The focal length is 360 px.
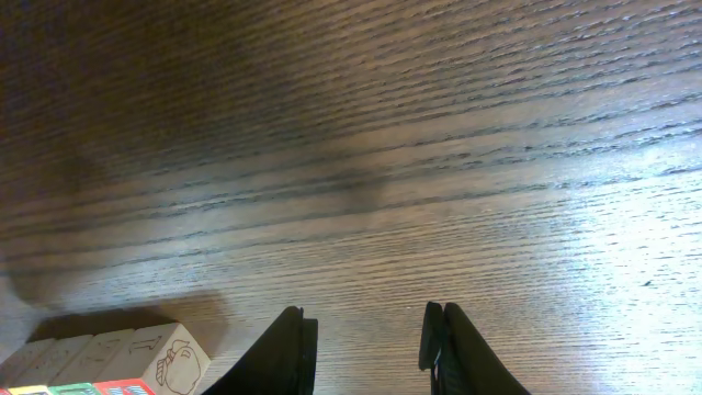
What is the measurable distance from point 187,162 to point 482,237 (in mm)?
106

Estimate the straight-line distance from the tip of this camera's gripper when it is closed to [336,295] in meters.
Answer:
0.051

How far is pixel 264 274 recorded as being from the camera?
0.482 ft

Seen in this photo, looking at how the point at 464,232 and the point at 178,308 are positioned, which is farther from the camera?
the point at 178,308

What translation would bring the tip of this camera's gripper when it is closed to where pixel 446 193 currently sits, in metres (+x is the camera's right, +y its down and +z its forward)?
(0.032, -0.036, 0.020)

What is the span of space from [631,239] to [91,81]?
18.3 centimetres

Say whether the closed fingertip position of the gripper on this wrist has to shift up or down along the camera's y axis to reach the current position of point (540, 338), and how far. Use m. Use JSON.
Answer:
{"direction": "down", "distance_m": 0.021}

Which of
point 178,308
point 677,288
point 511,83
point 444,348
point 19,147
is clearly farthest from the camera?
point 178,308

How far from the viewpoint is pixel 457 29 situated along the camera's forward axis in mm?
92

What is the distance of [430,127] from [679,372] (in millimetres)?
136

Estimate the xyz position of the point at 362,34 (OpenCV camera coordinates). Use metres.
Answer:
(0.004, -0.044, 0.097)

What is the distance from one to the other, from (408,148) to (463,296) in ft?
0.207

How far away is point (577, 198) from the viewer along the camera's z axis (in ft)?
0.354

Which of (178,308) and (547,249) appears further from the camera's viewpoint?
(178,308)

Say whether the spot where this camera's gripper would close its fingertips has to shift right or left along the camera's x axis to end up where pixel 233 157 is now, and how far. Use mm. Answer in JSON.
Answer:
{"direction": "left", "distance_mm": 39}

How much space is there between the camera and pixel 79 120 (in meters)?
0.126

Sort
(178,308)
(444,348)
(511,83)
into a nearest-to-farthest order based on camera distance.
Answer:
(444,348), (511,83), (178,308)

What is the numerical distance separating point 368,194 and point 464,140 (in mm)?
35

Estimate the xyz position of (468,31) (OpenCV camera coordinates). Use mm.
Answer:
(31, -43, 92)

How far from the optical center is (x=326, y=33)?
0.322 ft

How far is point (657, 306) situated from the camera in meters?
0.121

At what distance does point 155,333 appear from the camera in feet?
0.565

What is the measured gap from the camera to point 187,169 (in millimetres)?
128

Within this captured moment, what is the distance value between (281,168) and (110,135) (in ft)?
0.210

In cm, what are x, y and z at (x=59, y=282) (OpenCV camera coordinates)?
(-14.2, 4.3, 17.4)

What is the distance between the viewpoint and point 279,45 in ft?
0.334

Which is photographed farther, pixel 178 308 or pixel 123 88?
pixel 178 308
